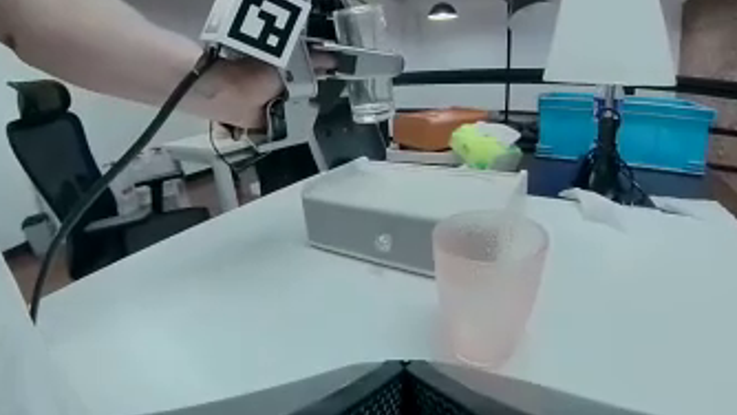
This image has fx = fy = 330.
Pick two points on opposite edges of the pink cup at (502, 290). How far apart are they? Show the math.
True span ≈ 6.4 cm
Edges: (440, 290), (537, 290)
Span in pixels = 537 − 440 = 97 px
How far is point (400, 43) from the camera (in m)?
5.597
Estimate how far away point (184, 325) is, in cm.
28.0
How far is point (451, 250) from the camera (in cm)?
24.7
